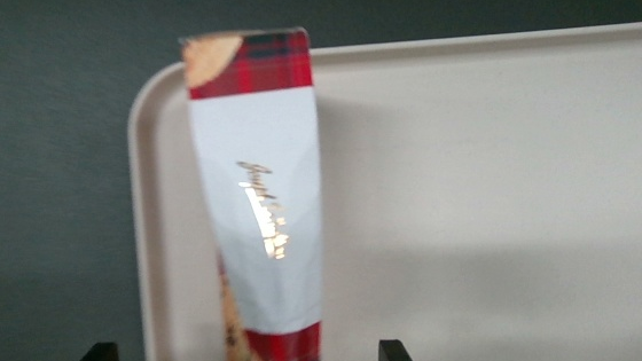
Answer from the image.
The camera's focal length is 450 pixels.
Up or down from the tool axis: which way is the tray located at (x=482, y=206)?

Up

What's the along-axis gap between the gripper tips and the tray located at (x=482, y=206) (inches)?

2.4 in

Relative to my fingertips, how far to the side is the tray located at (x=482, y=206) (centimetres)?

Right 11.3 cm

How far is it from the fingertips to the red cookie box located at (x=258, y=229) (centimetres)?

5.4 cm

